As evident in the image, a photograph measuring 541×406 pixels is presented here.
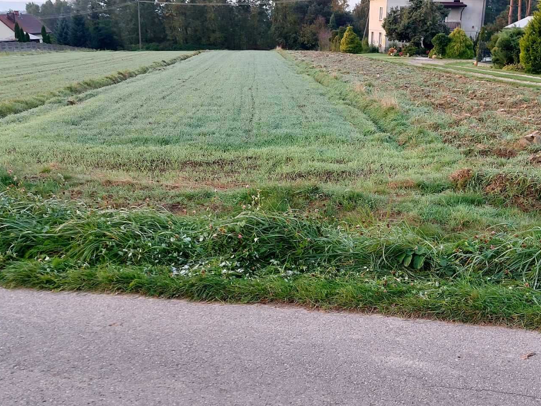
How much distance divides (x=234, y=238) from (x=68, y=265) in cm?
140

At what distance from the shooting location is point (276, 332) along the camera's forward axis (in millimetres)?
3772

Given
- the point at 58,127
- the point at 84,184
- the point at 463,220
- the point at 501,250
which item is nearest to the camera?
the point at 501,250

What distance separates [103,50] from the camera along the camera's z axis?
258 feet

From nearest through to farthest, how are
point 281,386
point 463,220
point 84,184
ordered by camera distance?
point 281,386 < point 463,220 < point 84,184

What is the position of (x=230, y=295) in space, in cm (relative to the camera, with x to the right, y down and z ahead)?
(-30, 70, 435)

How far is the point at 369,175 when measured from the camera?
28.0 feet

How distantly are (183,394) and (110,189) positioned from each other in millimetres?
5023

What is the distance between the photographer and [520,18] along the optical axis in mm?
60971

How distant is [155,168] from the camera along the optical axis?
9253 mm

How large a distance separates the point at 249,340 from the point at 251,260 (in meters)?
1.40

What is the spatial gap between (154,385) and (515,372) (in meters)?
2.02

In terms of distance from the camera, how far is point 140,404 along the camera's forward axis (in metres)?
2.96

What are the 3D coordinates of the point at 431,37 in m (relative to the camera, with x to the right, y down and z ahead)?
(13.91, -14.29, 50.68)

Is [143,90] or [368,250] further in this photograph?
[143,90]

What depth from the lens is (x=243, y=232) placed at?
204 inches

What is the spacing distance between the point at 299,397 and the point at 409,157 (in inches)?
296

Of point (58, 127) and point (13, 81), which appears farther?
point (13, 81)

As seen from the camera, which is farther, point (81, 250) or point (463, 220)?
point (463, 220)

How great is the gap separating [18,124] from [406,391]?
12.7 meters

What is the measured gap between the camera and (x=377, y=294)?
4243 mm

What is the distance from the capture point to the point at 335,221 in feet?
20.4

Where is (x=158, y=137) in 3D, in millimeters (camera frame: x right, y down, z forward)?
(-2237, -1297, 11934)
